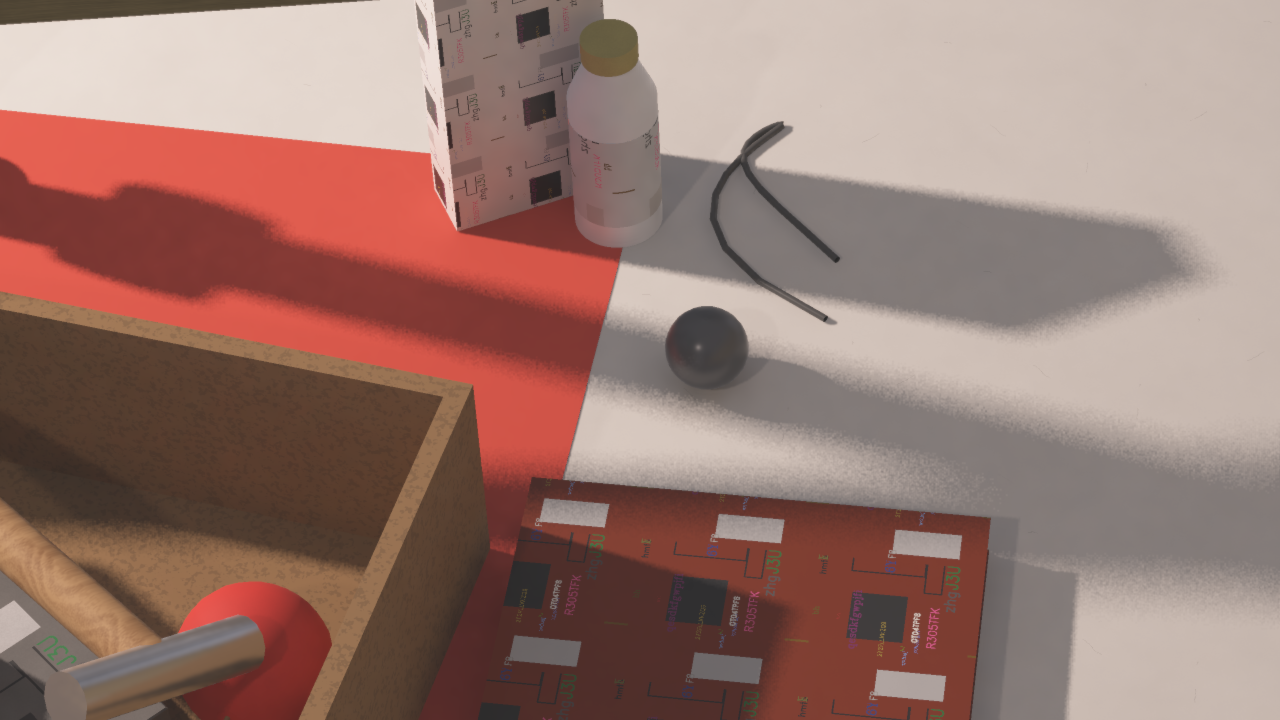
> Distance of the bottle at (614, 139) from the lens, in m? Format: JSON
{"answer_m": 1.85}
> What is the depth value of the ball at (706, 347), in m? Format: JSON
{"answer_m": 1.81}
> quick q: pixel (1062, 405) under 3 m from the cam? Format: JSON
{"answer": true}
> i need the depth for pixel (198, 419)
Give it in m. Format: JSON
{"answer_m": 1.75}
